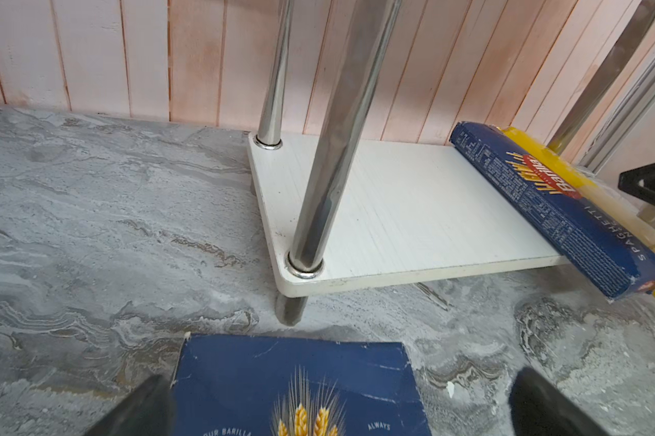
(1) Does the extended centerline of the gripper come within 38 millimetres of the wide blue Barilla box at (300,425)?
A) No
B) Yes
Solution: A
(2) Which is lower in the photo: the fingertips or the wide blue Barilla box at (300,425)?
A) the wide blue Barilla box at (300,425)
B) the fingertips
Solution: A
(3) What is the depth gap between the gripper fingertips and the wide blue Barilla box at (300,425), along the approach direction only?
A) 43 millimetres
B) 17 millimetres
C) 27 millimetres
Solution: A
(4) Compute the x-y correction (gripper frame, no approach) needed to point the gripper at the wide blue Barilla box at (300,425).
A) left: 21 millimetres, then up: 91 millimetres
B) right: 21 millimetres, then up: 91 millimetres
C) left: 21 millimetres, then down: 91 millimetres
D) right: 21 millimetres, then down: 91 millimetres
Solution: C
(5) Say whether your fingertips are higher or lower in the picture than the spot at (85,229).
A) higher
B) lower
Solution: B
